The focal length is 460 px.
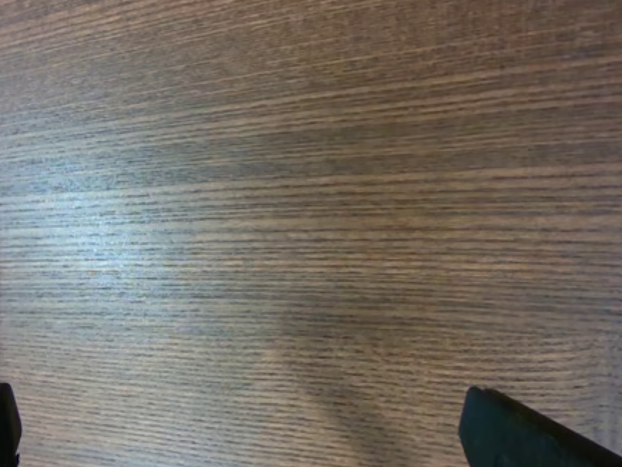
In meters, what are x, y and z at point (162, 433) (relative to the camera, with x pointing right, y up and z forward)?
(-0.051, -0.069, 0.152)

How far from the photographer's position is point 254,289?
0.477 ft

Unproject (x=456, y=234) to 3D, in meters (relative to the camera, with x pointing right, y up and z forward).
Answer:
(0.040, 0.000, 0.135)

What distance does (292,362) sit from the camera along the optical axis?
144 millimetres

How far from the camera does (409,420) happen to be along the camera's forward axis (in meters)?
0.138

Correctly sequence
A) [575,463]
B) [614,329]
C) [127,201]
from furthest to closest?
1. [127,201]
2. [614,329]
3. [575,463]

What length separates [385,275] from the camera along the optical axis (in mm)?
138

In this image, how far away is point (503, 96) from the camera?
13.2 cm

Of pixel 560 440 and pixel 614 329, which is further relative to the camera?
pixel 614 329

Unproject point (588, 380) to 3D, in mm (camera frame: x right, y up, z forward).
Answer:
(72, -38, 129)

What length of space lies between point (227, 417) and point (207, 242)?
58 millimetres

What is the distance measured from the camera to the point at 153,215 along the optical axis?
152 millimetres

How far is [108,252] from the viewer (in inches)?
6.10

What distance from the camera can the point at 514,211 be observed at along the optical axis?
0.132 m

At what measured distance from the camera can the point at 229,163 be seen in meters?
0.146

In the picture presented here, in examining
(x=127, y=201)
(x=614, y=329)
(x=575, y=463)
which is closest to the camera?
(x=575, y=463)

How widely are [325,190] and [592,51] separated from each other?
0.251ft

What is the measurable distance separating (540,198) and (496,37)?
45 mm

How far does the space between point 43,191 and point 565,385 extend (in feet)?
0.581

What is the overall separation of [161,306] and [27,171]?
0.074 m

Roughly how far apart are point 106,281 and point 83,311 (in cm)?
1.5
